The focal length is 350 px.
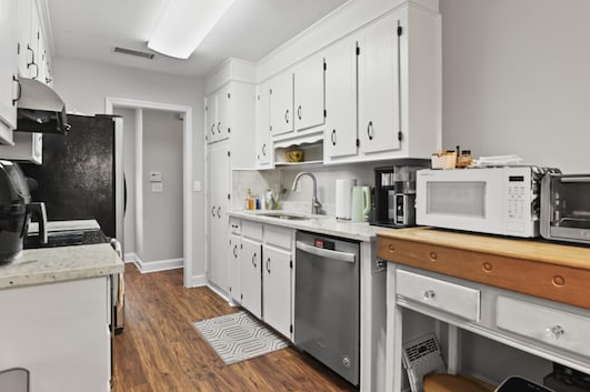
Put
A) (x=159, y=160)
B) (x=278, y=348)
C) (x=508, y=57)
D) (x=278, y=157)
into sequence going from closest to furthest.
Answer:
1. (x=508, y=57)
2. (x=278, y=348)
3. (x=278, y=157)
4. (x=159, y=160)

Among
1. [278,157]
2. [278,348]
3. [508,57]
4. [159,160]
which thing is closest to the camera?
[508,57]

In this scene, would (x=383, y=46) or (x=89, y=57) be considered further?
(x=89, y=57)

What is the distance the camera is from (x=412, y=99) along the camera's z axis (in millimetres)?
2135

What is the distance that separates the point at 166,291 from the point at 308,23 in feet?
10.5

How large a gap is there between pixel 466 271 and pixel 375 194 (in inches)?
36.9

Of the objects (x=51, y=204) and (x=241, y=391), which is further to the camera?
(x=51, y=204)

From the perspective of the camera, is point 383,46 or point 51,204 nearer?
point 383,46

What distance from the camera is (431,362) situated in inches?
79.7

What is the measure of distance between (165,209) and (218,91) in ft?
7.00

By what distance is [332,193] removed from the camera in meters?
3.14

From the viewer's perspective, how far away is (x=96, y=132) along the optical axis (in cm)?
289

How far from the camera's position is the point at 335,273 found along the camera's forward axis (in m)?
2.11

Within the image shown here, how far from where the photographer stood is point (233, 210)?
3.70 metres

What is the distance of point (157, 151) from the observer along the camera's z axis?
5.13 meters

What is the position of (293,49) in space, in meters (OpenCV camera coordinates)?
(-0.01, -1.30, 3.11)

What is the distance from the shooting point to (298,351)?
260 cm

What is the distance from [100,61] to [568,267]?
4248 mm

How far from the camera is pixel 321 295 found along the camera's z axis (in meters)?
2.23

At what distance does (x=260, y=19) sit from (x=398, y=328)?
7.88 ft

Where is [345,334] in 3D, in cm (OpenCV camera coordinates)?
(29, 80, 204)

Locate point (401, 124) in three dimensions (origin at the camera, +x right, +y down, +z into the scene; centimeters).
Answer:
(65, -44, 215)

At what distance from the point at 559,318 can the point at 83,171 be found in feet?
10.2
